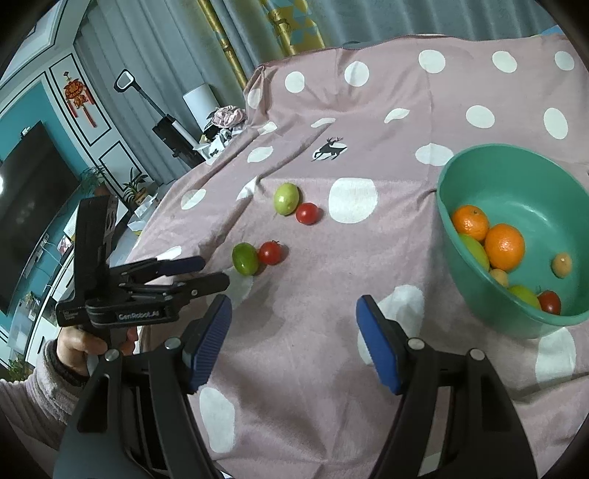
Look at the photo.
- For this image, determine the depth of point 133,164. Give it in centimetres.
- 185.2 centimetres from the camera.
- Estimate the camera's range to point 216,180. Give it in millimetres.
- Roughly 504 millimetres.
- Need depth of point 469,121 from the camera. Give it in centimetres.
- Close to 31.0 centimetres.
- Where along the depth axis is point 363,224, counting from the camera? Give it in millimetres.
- Depth: 266 millimetres.
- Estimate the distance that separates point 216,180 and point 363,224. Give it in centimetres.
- 38.4 centimetres
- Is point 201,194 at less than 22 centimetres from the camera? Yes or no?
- No.
